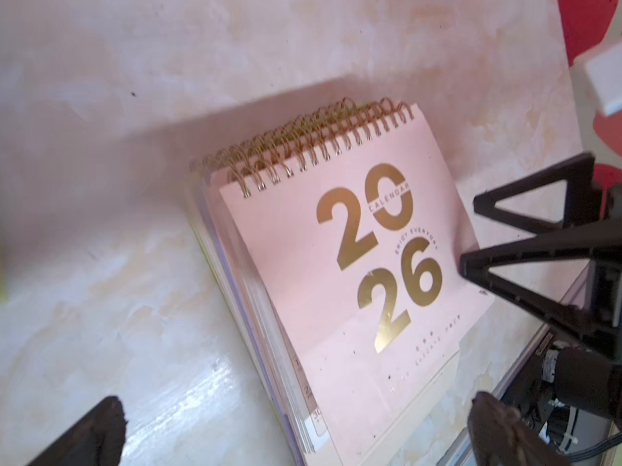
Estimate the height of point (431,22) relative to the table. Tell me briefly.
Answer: It's 0.0 cm up.
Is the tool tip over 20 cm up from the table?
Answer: No.
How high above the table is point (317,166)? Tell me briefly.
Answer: Its height is 5.6 cm.
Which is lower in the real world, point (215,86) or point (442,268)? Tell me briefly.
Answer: It's point (215,86).
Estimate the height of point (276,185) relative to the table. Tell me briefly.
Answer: It's 5.6 cm up.
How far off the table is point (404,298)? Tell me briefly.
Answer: Its height is 6.7 cm.
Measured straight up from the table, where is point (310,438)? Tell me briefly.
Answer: It's 4.9 cm up.
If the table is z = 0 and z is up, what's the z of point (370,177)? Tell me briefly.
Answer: Its height is 5.9 cm.
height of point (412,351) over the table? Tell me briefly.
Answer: Its height is 6.8 cm.
